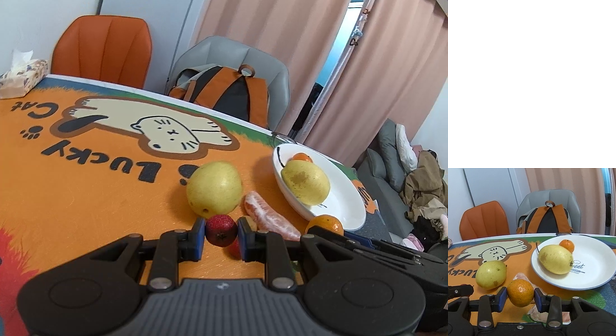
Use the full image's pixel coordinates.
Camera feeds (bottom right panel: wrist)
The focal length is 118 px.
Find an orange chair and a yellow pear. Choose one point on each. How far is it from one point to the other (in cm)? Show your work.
Orange chair: pixel (485, 220), depth ≈ 105.5 cm
Yellow pear: pixel (555, 259), depth ≈ 22.3 cm
Gap in the image plane ≈ 56.2 cm
Depth gap = 105.5 − 22.3 = 83.2 cm
Total distance = √(gap in the image plane² + depth gap²) = √(56.2² + 83.2²) = 100.4 cm
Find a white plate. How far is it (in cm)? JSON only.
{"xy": [596, 264], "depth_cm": 24.6}
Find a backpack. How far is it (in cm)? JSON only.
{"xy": [548, 220], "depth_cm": 65.3}
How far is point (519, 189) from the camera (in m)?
0.909
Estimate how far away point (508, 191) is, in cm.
94.8
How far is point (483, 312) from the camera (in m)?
0.068
